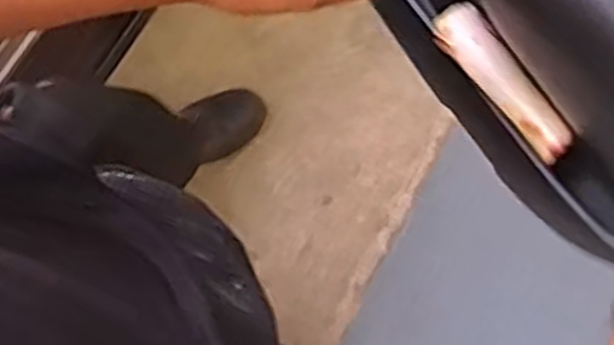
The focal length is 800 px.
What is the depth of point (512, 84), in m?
0.673
